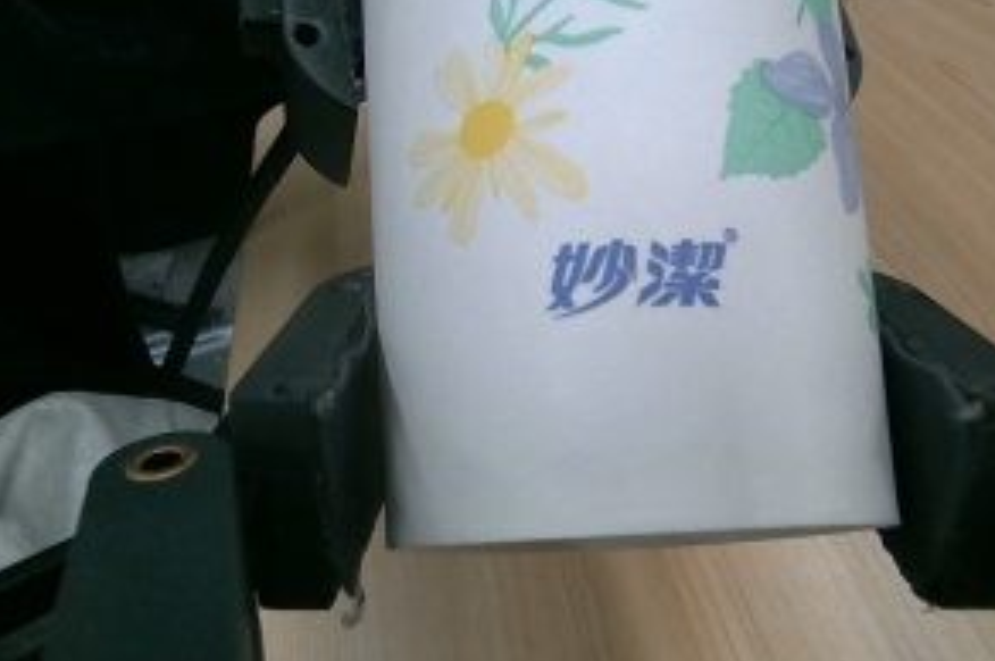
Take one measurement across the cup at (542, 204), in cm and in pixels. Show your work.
True size: about 5.4 cm
Endpoints: (372, 216), (858, 183)
Apparent size = sqrt((858 - 372)^2 + (216 - 183)^2) = 487 px
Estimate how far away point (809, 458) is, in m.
0.070
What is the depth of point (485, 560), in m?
0.216
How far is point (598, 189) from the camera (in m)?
0.072
